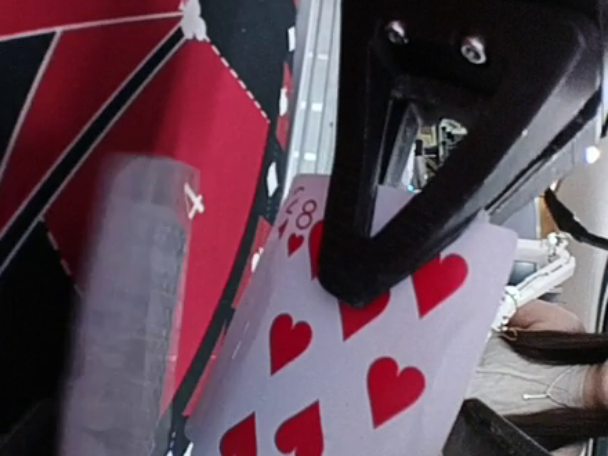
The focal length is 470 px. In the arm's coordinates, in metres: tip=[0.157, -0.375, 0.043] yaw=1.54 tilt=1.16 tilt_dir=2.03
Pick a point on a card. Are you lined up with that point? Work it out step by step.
Card: at (328, 409)
Where the gripper would land if lowered straight down: (104, 388)
Offset right in the image: about 0.010 m
Offset up in the image: about 0.003 m
Image right, in the arm's axes = (cos(yaw), sin(yaw)) = (cos(1.54), sin(1.54)) = (0.031, 1.000)
Image up, in the arm's axes = (-sin(yaw), cos(yaw)) = (-1.000, 0.031)
Move = offset right * image right + offset up * image up = 0.010 * (0.031, 1.000) + 0.003 * (-1.000, 0.031) = (-0.003, 0.010) m
New position = tip + move = (0.157, -0.375) + (-0.003, 0.010) = (0.154, -0.365) m
Length of the move = sqrt((-0.003)^2 + 0.010^2) = 0.010 m
Lined up (within 0.02 m)? 0.010 < 0.02, so yes
